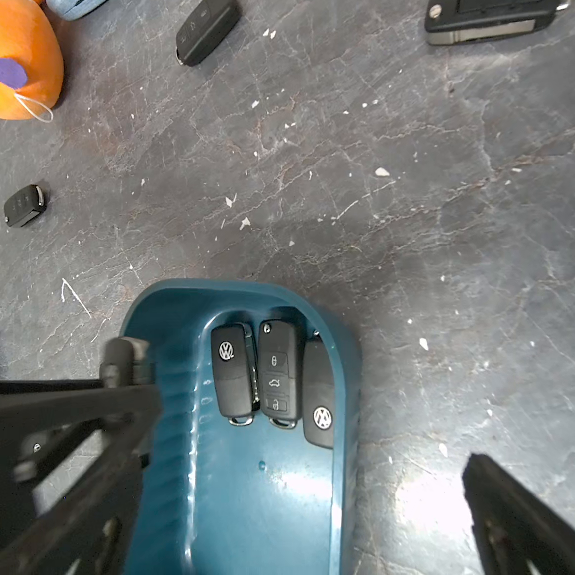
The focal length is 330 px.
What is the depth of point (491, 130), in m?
0.192
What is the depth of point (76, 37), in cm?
39.4
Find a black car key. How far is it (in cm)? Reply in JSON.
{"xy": [217, 12], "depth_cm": 26.9}
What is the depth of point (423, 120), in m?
0.209
